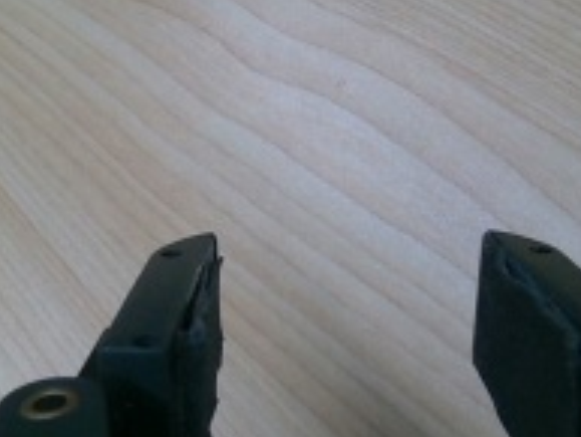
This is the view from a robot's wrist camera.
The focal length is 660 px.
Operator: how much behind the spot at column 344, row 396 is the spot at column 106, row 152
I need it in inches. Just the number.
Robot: 1.4
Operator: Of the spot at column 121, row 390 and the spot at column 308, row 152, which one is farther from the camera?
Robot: spot at column 308, row 152
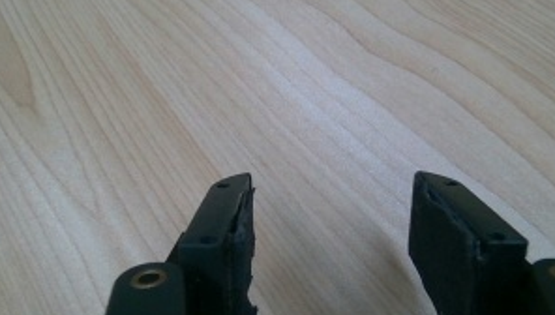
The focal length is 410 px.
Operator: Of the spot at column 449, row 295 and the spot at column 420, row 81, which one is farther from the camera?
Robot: spot at column 420, row 81
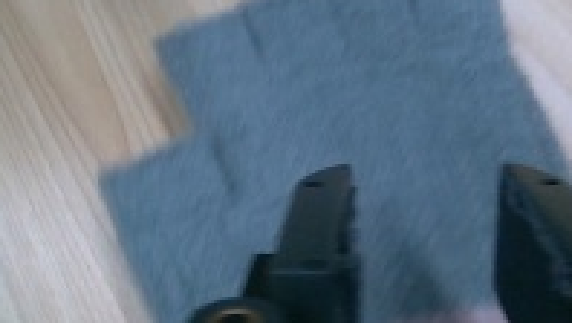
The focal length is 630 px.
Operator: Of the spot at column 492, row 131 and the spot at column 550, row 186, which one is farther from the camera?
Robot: spot at column 492, row 131
